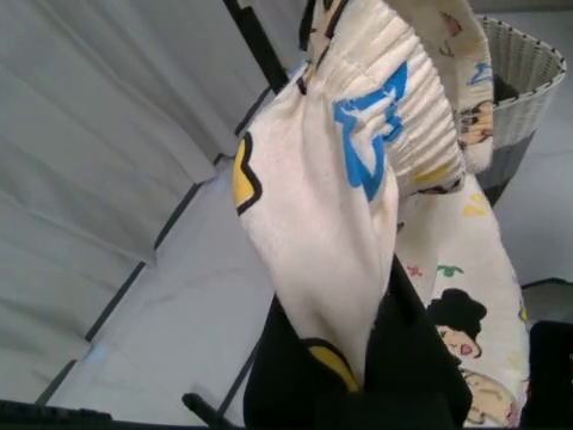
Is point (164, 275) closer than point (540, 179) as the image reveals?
No

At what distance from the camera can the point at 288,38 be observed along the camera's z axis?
1.682m

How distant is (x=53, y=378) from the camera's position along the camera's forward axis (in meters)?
1.317

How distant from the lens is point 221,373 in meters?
1.135

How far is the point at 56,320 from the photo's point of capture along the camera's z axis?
1291 millimetres

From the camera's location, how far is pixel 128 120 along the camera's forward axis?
1.300m

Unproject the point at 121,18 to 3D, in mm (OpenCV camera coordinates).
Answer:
(-477, -569, 1129)

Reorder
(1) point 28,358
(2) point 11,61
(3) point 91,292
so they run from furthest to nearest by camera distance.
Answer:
(3) point 91,292, (1) point 28,358, (2) point 11,61

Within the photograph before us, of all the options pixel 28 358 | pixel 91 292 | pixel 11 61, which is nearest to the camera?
pixel 11 61

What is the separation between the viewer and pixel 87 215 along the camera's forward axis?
4.171 feet

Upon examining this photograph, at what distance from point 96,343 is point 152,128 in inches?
30.55

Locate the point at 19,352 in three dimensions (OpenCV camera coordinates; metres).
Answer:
(-0.814, 0.422, 1.195)

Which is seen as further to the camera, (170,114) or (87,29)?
(170,114)

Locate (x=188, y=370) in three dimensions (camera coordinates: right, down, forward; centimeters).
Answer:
(-29.8, 47.6, 118.1)

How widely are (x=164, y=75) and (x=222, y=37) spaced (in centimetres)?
32.4

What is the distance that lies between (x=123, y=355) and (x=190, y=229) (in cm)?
48.2

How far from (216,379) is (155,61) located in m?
0.989

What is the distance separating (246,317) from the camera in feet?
3.924

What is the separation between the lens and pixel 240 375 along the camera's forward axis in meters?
1.112

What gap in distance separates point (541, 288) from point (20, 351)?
1.408 m

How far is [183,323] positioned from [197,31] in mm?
997

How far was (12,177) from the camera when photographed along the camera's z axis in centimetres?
108.6

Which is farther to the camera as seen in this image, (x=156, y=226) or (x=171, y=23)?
(x=156, y=226)
